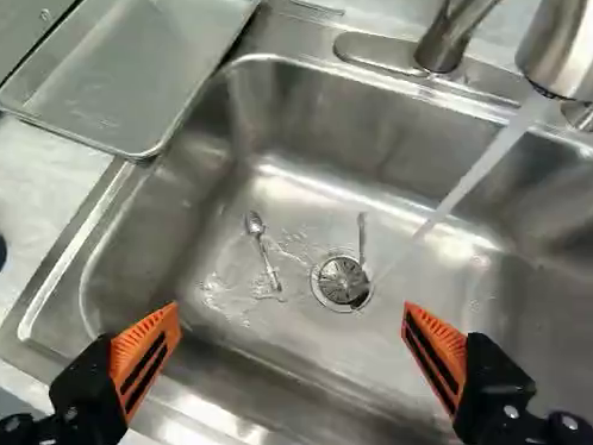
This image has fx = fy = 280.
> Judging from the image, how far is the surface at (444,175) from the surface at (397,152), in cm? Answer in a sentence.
The surface at (444,175) and the surface at (397,152) are 8.0 cm apart.
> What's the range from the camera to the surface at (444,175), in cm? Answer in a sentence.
Relative to the camera, the surface at (444,175) sits at a depth of 43.7 cm.
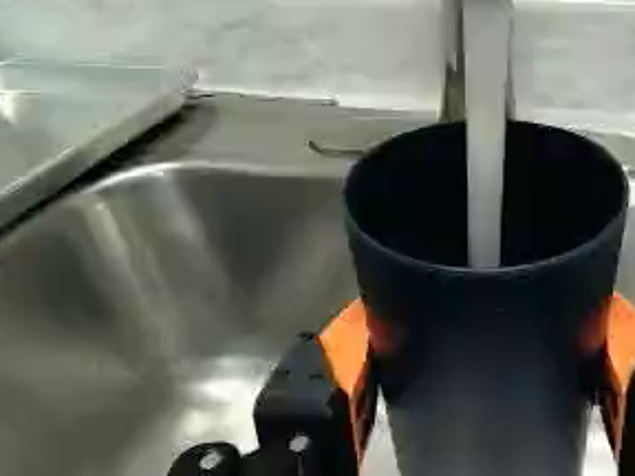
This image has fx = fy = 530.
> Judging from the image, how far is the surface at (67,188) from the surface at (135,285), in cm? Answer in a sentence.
The surface at (67,188) and the surface at (135,285) are 8.2 cm apart.
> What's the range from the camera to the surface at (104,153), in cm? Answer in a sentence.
Relative to the camera, the surface at (104,153) sits at a depth of 41.9 cm.
